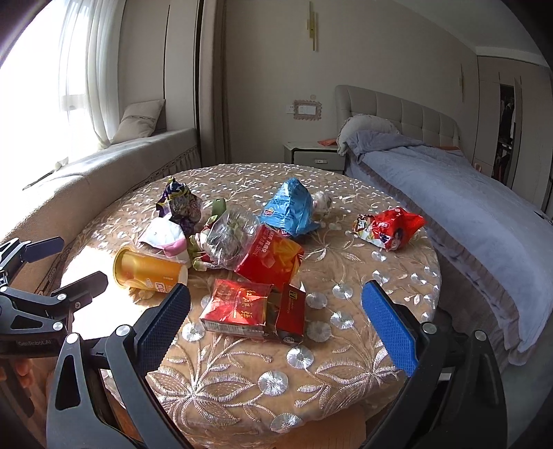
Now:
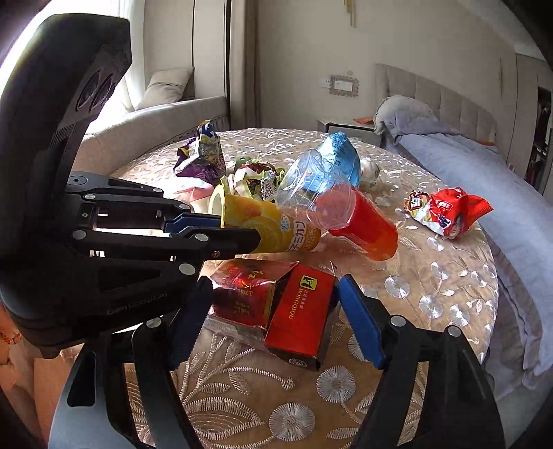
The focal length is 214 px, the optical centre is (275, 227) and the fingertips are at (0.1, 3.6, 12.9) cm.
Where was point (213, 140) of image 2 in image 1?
[183, 194]
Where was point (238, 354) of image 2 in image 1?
[232, 343]
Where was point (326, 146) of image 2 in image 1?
[283, 190]
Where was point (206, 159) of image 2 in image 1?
[179, 213]
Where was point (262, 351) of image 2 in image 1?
[249, 340]
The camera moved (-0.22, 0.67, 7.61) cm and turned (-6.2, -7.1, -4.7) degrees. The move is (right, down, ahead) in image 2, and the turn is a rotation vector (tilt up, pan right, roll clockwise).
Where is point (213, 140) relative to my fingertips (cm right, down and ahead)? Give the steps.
Match in image 1: (183, 194)
Lens distortion: too large to triangulate
Estimated depth ≈ 25.3 cm
Right of the camera ≈ -8.1 cm
Down from the camera ≈ -11.2 cm
From the fingertips = (right, down, depth) - fingertips = (-8.1, -11.2, 25.3) - (0.1, 3.6, 12.9) = (-8.2, -14.8, 12.4) cm
Between the fingers? no
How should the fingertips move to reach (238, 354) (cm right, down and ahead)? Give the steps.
Match in image 1: (232, 343)
Lens distortion: large, but it mostly cancels out here
With the camera's turn undone = (232, 343) rotated by (6.2, 7.1, 4.7) degrees = (253, 310)
Shift in y = 310 - 354 = -44 px
Pixels from centre = 310 - 227 = 83 px
Depth = (focal length × move down - pixels from centre × move ahead) / shift = (214 × 0.67 - 83 × 7.61) / (-44) = (143.38 - 631.63) / (-44) = -488.25 / (-44) = 11.1 cm
Right of the camera ≈ -2.3 cm
Down from the camera ≈ 7.7 cm
From the fingertips = (right, down, depth) - fingertips = (-2.3, 7.7, 11.1) - (0.1, 3.6, 12.9) = (-2.4, 4.1, -1.8) cm
Between the fingers? no
